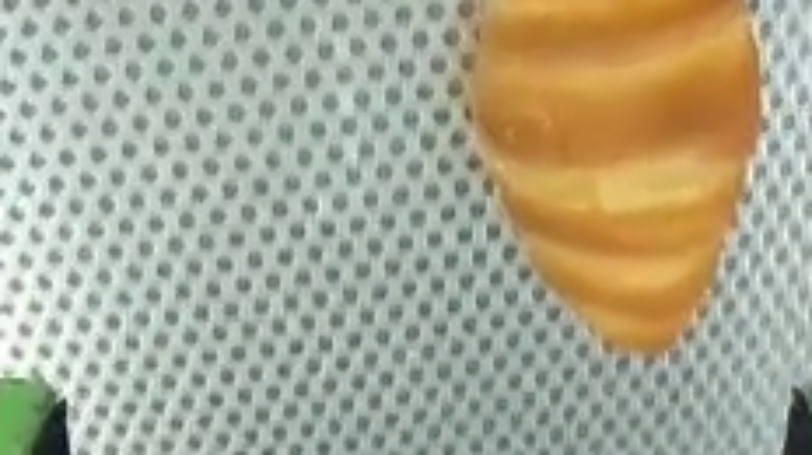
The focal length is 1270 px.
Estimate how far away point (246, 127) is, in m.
0.32
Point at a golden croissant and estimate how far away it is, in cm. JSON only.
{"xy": [614, 64], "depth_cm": 28.4}
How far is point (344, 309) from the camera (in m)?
0.34
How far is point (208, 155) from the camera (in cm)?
32.3
